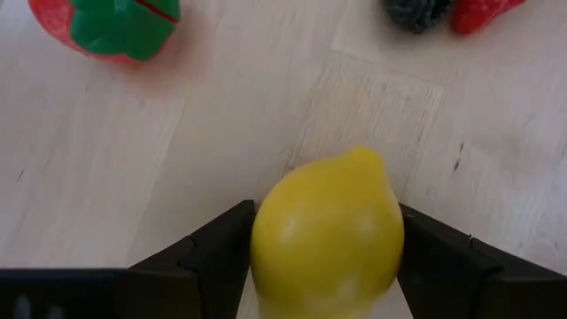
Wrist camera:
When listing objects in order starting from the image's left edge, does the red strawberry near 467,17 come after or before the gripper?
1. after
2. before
1
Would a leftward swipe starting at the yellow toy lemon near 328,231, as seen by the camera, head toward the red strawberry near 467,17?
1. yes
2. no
2
